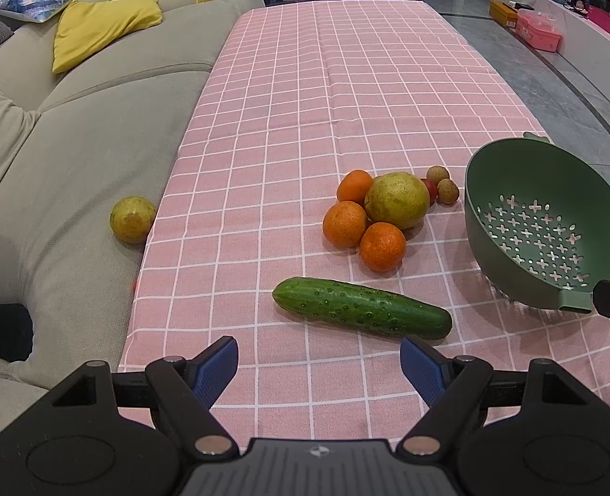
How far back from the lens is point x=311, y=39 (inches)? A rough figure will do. Approximately 28 inches.
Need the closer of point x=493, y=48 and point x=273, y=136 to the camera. It looks like point x=273, y=136 is nearer.
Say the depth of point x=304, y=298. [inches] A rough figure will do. Looks like 12 inches.
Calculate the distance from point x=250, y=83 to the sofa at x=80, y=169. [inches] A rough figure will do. Straight line: 14 inches.
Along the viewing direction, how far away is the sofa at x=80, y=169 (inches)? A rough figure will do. Roughly 21 inches from the viewpoint.
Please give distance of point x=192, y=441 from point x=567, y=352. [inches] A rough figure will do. It comes to 14 inches.
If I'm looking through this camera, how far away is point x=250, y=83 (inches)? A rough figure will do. Roughly 24 inches from the viewpoint.
